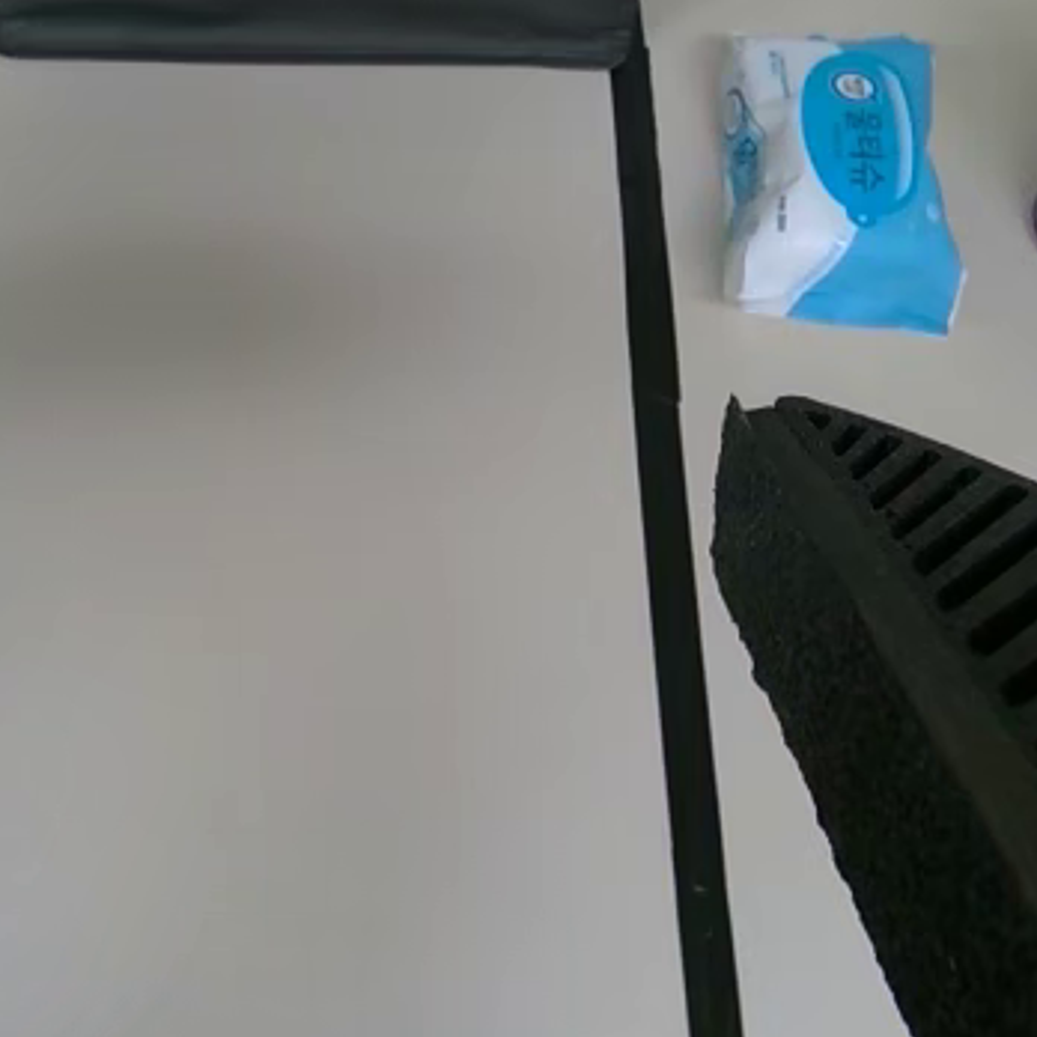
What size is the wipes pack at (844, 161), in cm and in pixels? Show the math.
Physical size ≈ 11.8 cm
Endpoints: (844, 43), (844, 323)
Size in pixels = 323 - 43 = 280 px
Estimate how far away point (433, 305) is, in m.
0.490
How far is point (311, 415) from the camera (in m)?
0.468
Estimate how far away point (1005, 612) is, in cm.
8.1
